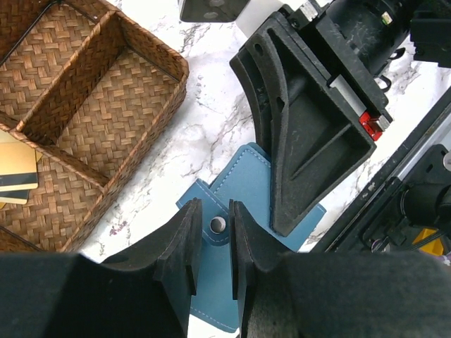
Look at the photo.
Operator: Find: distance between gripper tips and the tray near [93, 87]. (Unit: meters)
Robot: About 0.267 meters
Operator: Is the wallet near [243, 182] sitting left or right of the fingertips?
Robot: Right
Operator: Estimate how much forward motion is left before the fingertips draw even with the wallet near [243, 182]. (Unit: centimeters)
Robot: About 2.3 centimeters
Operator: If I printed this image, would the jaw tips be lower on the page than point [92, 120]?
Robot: Yes
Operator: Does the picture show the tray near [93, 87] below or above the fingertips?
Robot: Above
